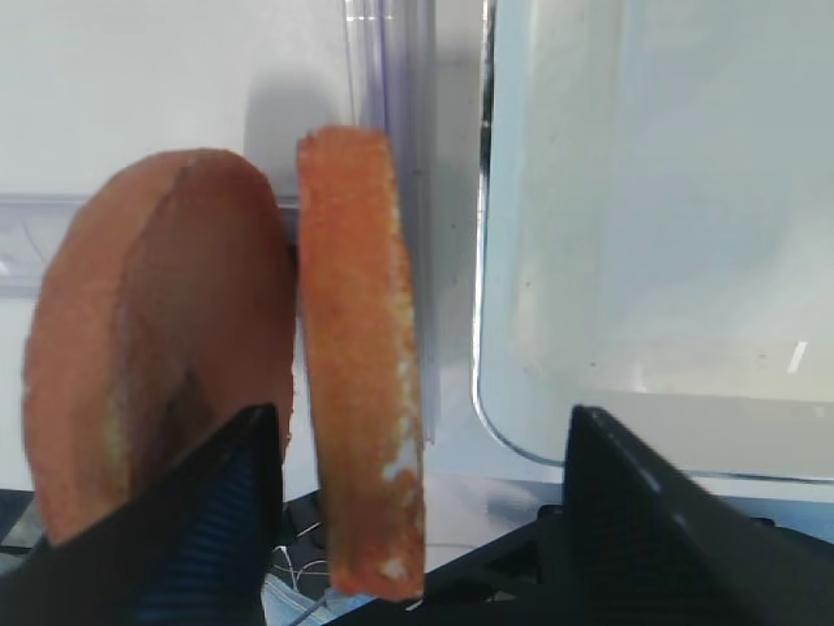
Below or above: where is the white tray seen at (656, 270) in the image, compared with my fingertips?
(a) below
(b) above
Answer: b
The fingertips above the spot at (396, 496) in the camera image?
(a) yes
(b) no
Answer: a
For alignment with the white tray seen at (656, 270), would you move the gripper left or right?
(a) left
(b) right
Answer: b
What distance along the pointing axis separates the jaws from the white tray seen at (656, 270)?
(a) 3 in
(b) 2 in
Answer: a
